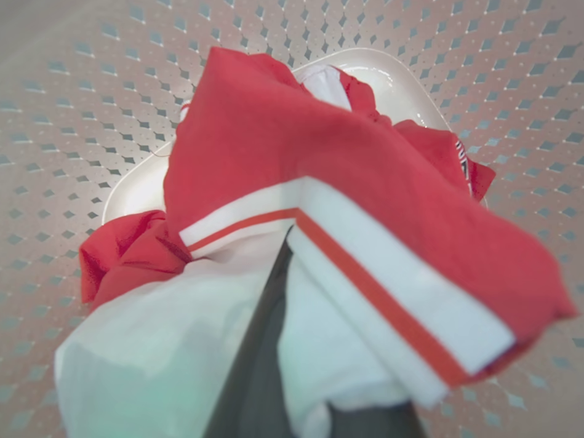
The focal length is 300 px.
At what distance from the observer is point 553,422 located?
0.328 feet

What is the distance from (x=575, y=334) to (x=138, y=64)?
0.731 ft

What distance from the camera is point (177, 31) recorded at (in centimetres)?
13.3

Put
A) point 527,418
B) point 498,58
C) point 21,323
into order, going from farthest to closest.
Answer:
point 21,323 > point 498,58 > point 527,418

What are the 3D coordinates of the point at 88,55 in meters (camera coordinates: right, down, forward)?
(-0.081, -0.066, 0.122)

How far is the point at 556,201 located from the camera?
136 millimetres

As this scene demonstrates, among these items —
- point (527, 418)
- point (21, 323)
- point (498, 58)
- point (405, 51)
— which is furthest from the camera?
point (405, 51)

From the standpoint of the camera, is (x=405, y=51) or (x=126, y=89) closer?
(x=126, y=89)

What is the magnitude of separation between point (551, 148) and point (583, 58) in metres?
0.043

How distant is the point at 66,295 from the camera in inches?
7.09

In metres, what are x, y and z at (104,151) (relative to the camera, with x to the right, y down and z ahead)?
(-0.105, -0.039, 0.176)

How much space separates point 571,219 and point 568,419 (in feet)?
0.284

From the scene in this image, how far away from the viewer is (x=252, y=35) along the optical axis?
0.514 ft

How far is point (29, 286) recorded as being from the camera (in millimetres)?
162

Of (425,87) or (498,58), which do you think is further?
(425,87)

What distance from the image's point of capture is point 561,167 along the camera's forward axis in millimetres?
127

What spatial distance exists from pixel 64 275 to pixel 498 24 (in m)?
0.261

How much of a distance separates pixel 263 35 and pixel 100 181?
13.1cm

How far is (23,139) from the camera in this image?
5.42 inches

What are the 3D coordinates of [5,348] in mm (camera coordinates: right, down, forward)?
(-130, 59, 141)

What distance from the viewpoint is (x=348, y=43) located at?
0.594 ft

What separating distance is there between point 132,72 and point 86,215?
0.102m

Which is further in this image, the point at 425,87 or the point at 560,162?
the point at 425,87
